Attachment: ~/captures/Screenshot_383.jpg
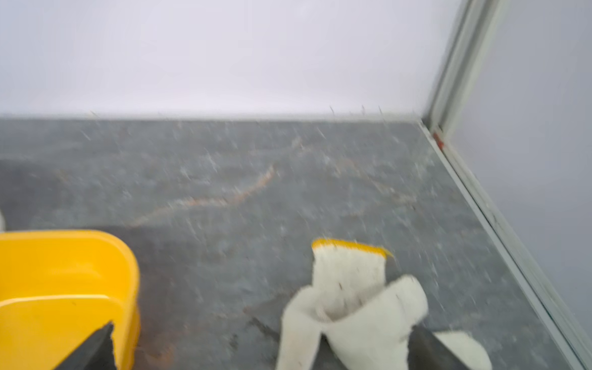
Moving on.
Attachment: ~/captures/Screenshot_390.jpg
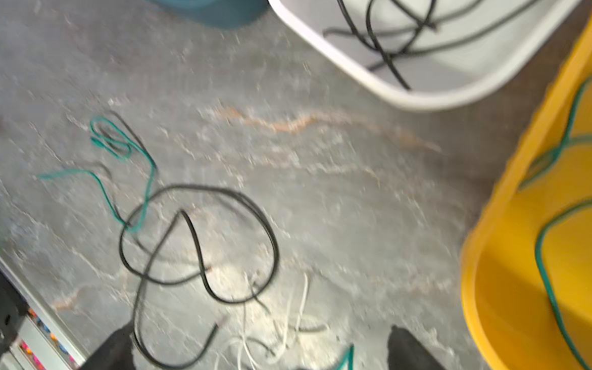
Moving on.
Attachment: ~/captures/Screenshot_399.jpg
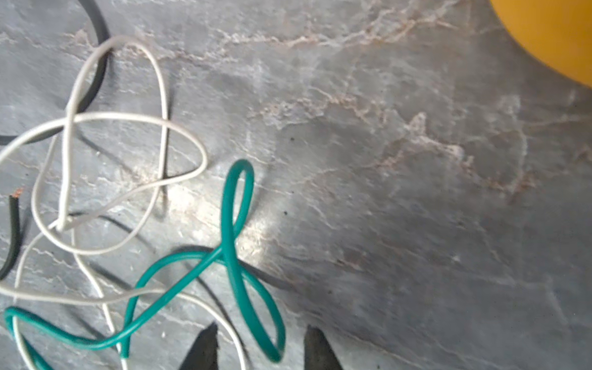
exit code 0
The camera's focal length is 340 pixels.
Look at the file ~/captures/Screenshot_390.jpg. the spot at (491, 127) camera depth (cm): 24
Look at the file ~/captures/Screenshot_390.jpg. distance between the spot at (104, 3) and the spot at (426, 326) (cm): 39
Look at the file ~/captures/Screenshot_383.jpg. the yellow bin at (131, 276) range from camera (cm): 23
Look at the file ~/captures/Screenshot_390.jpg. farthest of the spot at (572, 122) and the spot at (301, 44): spot at (301, 44)
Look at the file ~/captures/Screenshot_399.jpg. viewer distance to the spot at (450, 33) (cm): 10
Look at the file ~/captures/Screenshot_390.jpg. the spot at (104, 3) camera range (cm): 32
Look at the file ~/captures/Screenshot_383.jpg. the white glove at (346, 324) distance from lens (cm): 26
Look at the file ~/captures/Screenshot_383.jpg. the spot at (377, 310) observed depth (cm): 27
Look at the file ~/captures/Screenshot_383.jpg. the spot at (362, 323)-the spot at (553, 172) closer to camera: spot at (362, 323)
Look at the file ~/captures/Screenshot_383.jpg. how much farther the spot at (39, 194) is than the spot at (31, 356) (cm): 11
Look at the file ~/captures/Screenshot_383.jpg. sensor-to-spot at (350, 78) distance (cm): 51
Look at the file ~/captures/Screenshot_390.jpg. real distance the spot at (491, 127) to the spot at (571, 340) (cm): 12
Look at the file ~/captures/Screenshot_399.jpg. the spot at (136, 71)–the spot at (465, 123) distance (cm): 11
